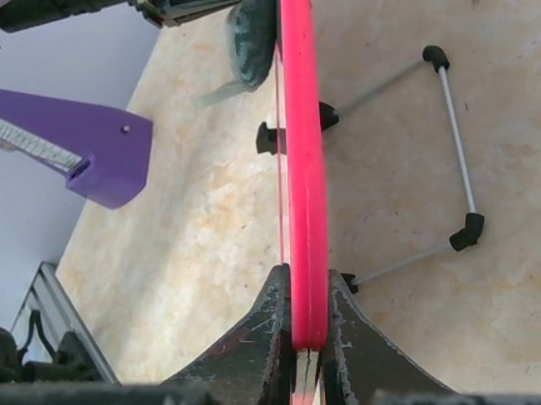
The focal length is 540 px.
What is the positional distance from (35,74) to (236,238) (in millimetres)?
474

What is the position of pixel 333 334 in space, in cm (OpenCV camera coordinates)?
(1.1, 2.3, 9.6)

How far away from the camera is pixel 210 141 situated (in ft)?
1.972

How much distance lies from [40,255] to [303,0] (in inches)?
33.88

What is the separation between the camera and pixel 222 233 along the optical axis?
20.67 inches

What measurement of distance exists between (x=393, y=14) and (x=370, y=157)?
12.5 cm

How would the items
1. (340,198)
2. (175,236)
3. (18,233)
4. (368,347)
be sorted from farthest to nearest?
1. (18,233)
2. (175,236)
3. (340,198)
4. (368,347)

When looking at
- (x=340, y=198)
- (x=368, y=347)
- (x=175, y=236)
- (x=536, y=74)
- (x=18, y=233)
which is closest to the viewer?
(x=368, y=347)

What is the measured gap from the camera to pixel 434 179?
351 millimetres

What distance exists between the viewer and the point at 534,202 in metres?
0.292

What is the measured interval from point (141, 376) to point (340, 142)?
31.6 centimetres

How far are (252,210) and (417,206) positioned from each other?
184 mm

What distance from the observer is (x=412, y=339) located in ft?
1.075

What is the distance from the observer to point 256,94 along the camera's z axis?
1.827 feet

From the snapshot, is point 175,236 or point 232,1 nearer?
point 232,1

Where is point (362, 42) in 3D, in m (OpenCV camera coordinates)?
(0.078, -0.136, 0.454)

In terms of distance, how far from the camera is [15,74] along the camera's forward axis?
0.792 meters

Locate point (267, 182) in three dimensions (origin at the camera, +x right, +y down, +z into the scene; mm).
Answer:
(-1, -18, 496)

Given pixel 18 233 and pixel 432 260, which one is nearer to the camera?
pixel 432 260

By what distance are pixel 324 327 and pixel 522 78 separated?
28.6cm

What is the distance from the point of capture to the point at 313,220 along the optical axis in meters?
0.100

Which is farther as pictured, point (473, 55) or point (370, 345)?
point (473, 55)

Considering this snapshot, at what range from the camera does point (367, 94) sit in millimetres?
427
